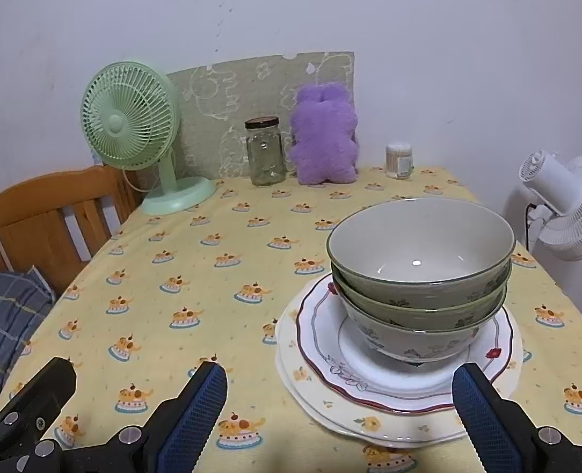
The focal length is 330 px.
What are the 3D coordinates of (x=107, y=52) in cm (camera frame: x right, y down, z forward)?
(-46.8, -46.6, 63.8)

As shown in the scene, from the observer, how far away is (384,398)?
185 millimetres

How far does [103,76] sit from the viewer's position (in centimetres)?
48.3

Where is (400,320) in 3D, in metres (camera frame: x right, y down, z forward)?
(0.062, 0.047, 0.176)

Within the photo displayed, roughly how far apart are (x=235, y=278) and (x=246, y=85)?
486 millimetres

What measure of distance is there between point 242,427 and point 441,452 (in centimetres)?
15.5

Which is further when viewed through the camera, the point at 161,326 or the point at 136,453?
the point at 161,326

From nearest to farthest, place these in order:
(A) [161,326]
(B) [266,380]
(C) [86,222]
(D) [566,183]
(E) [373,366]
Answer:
(E) [373,366]
(B) [266,380]
(A) [161,326]
(D) [566,183]
(C) [86,222]

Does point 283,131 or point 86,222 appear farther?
point 86,222

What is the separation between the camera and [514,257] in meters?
0.38

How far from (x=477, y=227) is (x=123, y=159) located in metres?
0.59

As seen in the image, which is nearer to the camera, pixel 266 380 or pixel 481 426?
pixel 481 426

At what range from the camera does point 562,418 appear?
0.17m

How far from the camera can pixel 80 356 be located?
1.027 ft

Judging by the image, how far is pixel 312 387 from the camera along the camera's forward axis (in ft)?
0.69

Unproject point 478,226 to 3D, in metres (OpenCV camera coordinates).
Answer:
(0.140, -0.010, 0.220)

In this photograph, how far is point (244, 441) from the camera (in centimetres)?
21.6

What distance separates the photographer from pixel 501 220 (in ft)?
0.65

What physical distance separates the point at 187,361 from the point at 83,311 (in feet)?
0.69

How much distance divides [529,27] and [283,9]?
0.60m

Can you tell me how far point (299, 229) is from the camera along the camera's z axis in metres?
0.51

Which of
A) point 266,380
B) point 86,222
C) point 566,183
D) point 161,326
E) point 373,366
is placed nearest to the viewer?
point 373,366

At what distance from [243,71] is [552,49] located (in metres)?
0.78
